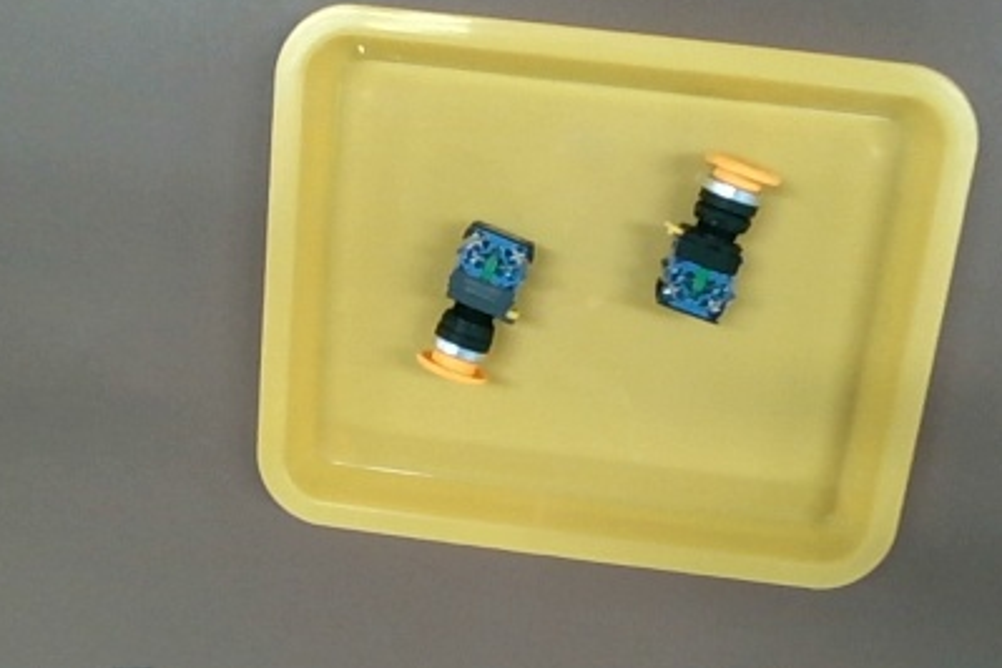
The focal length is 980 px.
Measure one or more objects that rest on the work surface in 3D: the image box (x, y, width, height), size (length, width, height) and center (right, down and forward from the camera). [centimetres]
- yellow plastic tray: [259, 5, 718, 583]; [33.0, 26.3, 3.0]; [4.8, -1.4, 49.3] cm

